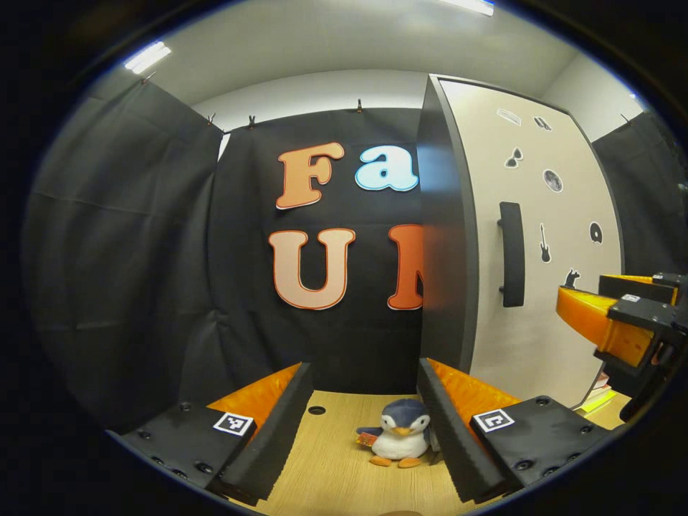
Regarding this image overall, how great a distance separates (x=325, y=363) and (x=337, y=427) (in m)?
0.268

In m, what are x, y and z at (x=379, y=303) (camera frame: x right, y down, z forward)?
(0.107, 0.157, 0.676)

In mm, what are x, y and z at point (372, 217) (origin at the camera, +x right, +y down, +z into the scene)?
(89, -147, 716)

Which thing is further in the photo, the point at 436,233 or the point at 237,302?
the point at 237,302

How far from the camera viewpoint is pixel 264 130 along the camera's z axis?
84.8 cm

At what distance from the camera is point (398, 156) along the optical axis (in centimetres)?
73.8

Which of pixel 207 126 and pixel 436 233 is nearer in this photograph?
pixel 436 233

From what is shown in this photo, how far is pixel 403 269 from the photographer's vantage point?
659mm

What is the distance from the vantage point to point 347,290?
0.703 meters

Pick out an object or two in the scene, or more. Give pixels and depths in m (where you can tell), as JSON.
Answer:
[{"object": "small plush penguin", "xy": [400, 439]}, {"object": "cabinet", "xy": [534, 251], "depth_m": 0.220}, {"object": "wooden table", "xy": [333, 481]}]

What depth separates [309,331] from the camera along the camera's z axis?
2.358 feet

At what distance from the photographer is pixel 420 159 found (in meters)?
0.533

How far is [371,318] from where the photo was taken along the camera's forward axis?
26.65 inches

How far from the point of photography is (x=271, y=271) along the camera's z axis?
0.774 meters

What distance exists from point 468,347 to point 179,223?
88.4cm

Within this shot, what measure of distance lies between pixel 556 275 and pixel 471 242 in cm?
14.2

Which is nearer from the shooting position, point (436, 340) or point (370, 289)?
point (436, 340)

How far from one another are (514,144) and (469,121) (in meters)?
0.082
